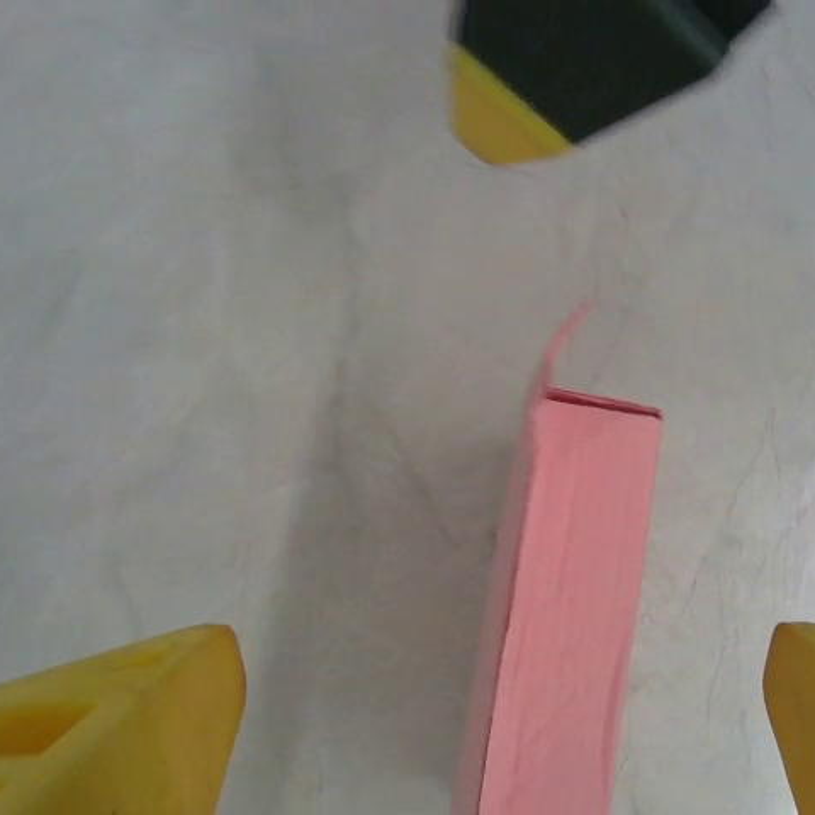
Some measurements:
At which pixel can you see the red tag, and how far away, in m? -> not in frame
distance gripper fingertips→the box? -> 0.098m
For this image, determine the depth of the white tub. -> can't see any white tub
